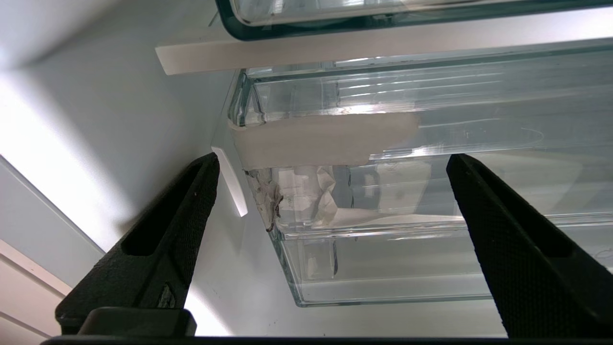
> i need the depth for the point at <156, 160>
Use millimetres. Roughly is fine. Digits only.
100
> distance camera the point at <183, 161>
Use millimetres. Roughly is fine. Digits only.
112
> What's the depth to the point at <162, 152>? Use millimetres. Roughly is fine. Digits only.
102
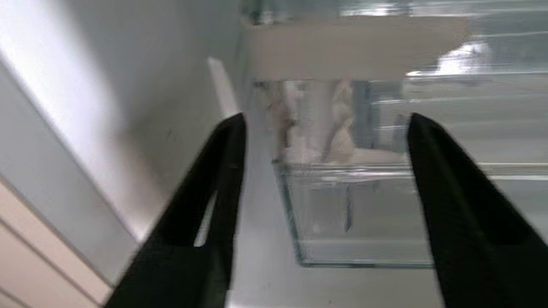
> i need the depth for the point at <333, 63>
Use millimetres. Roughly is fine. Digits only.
113
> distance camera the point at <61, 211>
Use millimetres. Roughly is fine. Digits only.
122
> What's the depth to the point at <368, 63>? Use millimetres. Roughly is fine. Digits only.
114
